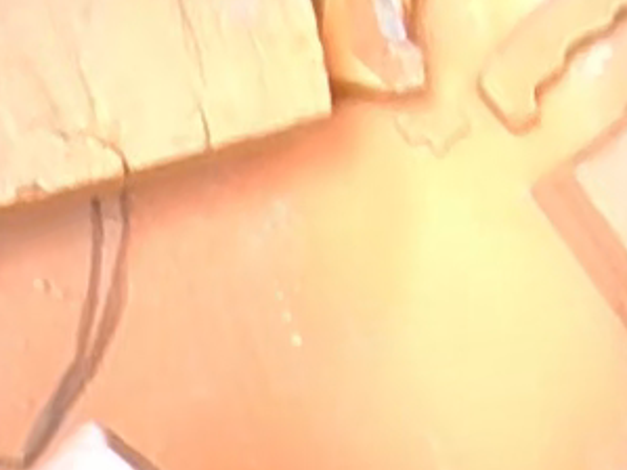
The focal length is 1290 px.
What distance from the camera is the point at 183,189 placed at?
0.38 m

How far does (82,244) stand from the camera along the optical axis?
0.37 meters

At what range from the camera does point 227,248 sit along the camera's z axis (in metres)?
0.38

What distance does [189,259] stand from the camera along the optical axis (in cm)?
37.8

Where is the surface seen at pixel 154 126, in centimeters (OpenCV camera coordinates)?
(-4.1, -2.7, 33.1)

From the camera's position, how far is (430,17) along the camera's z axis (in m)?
0.40

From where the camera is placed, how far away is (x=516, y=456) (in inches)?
15.59

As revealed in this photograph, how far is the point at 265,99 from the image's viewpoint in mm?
334

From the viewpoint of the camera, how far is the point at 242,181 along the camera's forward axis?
38.2 cm

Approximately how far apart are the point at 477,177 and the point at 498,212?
1.3 cm

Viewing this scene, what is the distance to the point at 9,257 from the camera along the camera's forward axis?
36.8 centimetres

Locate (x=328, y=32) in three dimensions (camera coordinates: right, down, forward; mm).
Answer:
(4, -58, 377)

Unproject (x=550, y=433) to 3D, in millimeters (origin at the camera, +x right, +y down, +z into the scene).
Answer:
(72, 61, 398)

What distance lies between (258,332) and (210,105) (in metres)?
0.08

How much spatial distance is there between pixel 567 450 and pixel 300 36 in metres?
0.15

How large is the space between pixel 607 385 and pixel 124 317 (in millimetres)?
149
